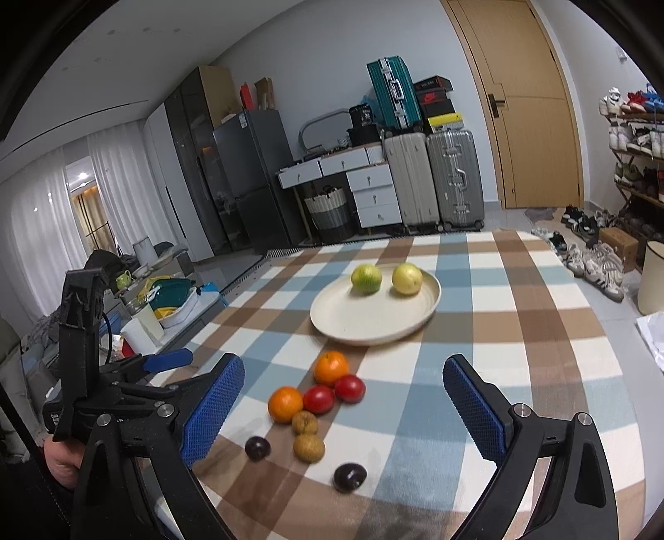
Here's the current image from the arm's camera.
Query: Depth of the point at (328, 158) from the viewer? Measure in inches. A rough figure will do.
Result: 85 in
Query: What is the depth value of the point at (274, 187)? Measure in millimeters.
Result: 2587 mm
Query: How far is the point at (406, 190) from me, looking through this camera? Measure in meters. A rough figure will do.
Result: 2.08 m
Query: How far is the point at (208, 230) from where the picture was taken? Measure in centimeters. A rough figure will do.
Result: 356 cm
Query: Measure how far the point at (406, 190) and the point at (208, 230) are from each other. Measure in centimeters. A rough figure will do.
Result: 307 cm
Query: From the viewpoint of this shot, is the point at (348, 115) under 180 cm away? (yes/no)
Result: No
